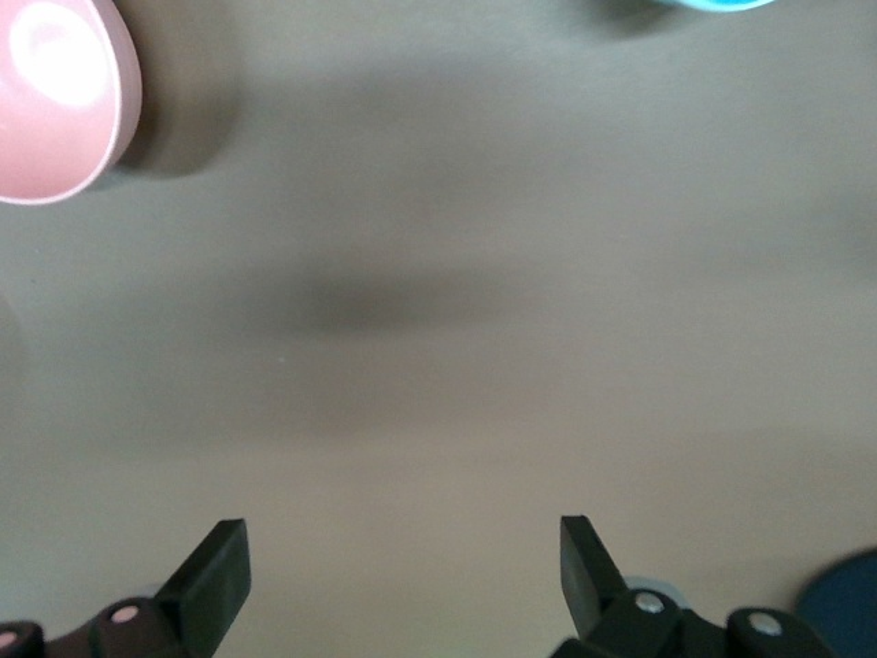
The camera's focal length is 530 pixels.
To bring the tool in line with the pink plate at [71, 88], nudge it left.
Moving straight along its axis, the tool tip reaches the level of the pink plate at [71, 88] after 16.0 cm.
